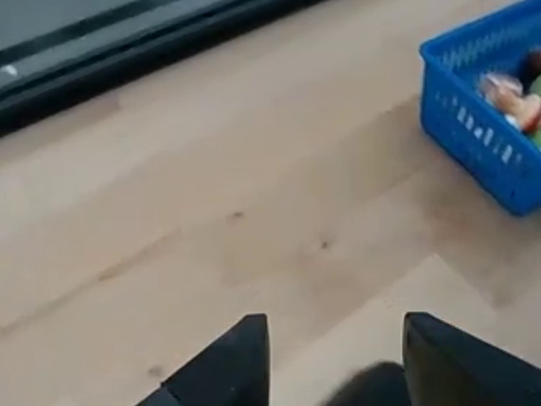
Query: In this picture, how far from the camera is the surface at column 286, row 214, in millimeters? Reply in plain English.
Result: In camera coordinates, the surface at column 286, row 214 has a depth of 313 mm.
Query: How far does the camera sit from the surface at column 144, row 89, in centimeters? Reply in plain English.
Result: The surface at column 144, row 89 sits 36 cm from the camera.
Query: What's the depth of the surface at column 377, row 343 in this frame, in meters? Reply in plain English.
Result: The range from the camera to the surface at column 377, row 343 is 0.27 m.
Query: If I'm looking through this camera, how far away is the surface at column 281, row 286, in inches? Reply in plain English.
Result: The depth of the surface at column 281, row 286 is 11 in.
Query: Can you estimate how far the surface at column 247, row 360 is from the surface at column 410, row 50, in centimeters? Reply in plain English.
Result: A straight line from the surface at column 410, row 50 to the surface at column 247, row 360 would be 37 cm long.
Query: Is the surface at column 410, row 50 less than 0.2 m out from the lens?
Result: no
